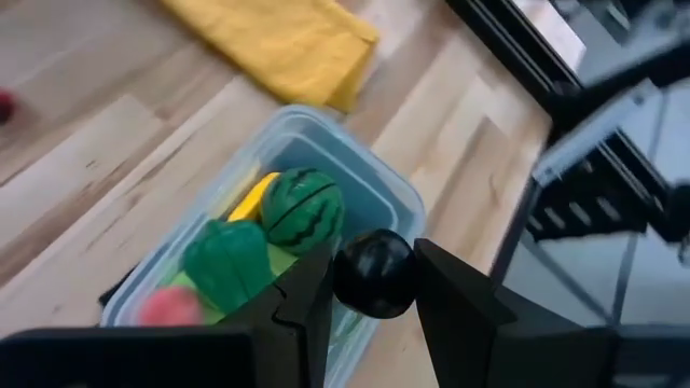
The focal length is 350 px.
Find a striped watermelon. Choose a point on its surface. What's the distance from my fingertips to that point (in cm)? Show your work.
Where the fingertips would meet: pixel (380, 258), depth: about 11.0 cm
Striped watermelon: pixel (303, 206), depth: about 23.0 cm
Forward = object depth - fingertip depth = 23.0 - 11.0 = 12.0 cm
Right of the fingertips: about -3.9 cm
Down from the fingertips: about -1.3 cm
Distance = sqrt(forward^2 + right^2 + down^2) = sqrt(12.0^2 + (-3.9)^2 + (-1.3)^2) = 12.7 cm
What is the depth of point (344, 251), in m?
0.10
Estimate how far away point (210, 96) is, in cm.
28.7
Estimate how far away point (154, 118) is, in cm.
26.6
